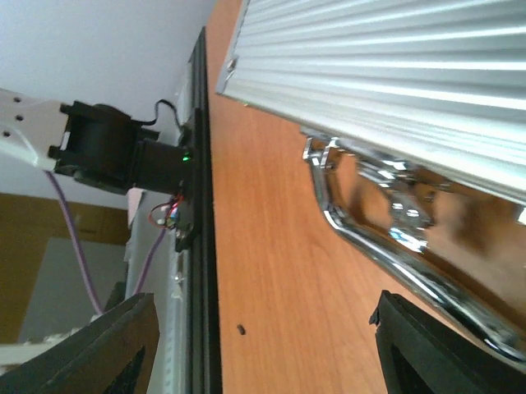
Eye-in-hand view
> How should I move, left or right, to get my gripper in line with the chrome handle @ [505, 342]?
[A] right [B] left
A
